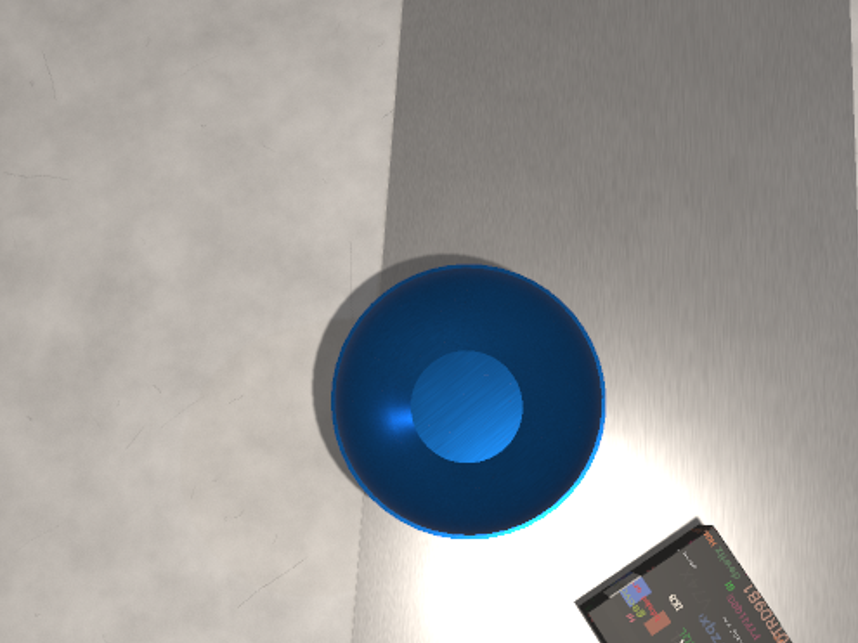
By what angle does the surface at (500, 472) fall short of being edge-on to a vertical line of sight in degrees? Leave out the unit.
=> 56
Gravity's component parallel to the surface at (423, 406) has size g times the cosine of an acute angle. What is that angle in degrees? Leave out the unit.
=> 90
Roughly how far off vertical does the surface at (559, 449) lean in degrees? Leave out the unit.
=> 44
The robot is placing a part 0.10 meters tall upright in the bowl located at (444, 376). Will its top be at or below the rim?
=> No.
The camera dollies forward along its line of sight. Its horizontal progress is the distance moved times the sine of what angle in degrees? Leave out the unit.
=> 10
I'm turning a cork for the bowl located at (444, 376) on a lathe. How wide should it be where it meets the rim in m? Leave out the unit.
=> 0.17
